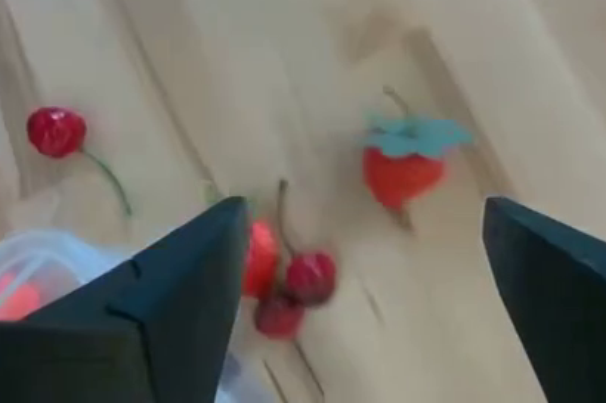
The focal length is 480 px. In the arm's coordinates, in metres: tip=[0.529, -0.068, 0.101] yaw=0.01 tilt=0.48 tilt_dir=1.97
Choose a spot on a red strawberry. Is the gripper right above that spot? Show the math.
Red strawberry: pixel (399, 176)
Spot straight below the gripper: (403, 199)
Gap right in the picture ≈ -0.001 m
Gap up in the picture ≈ 0.009 m
Picture right, in the arm's axes = (cos(yaw), sin(yaw)) = (cos(0.01), sin(0.01)) = (1.000, 0.010)
Picture up, in the arm's axes = (-sin(yaw), cos(yaw)) = (-0.010, 1.000)
Move = gap right · picture right + gap up · picture up = -0.001 · (1.000, 0.010) + 0.009 · (-0.010, 1.000) = (-0.001, 0.009) m
Target = tip + move = (0.529, -0.068) + (-0.001, 0.009) = (0.528, -0.059) m
Length of the move = √((-0.001)² + 0.009²) = 0.009 m
Lined up (within 0.02 m)? 0.009 < 0.02, so yes
